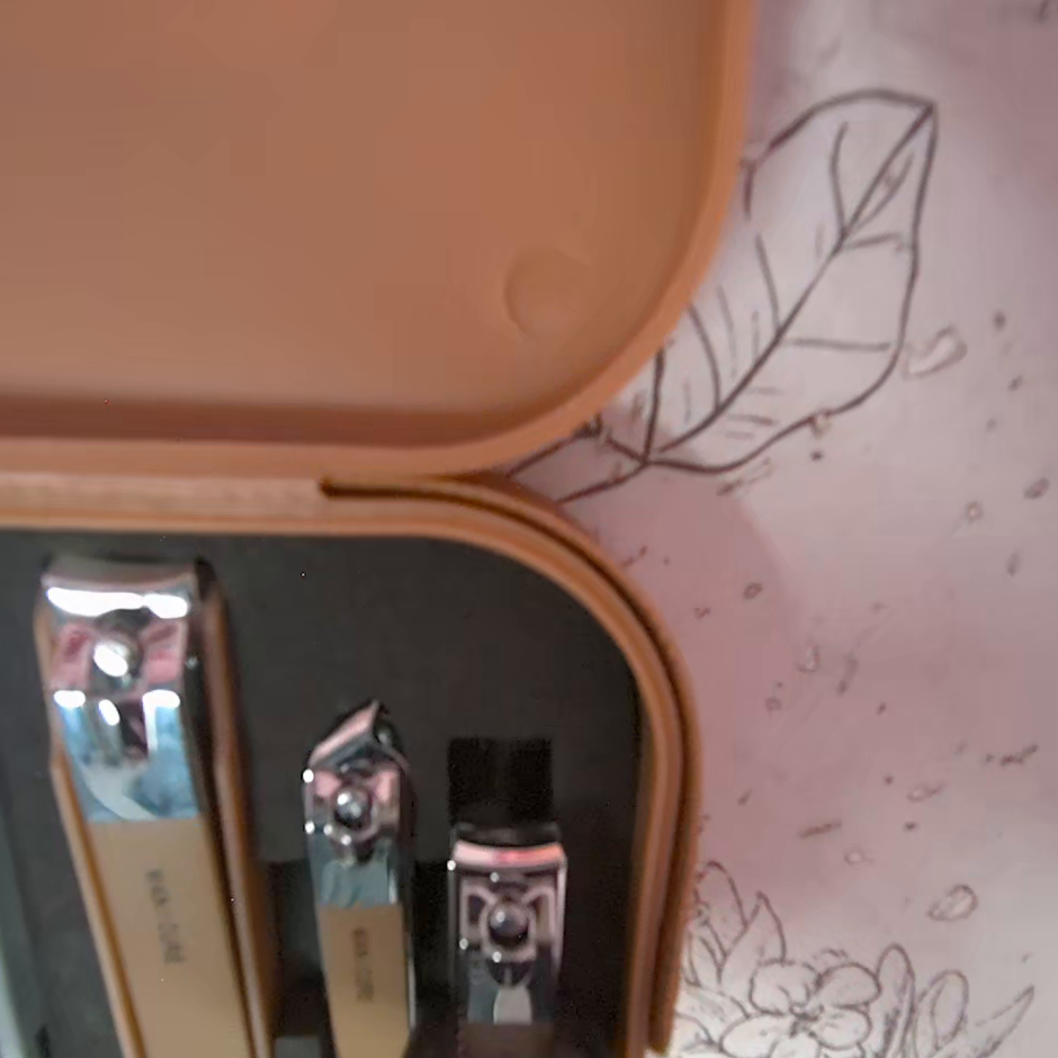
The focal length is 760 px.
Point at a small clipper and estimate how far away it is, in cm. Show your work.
Location: (356, 806)
Endpoints: (315, 902), (406, 896)
Size in the image = √((406 − 315)² + (902 − 896)²) = 91 px
True size ≈ 1.1 cm
Distance = focal length × true size ÷ size in the image = 760 × 1.1 ÷ 91 = 9.2 cm
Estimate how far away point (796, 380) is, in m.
0.085
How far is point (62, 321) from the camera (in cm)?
7.4
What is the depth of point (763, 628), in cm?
9.4
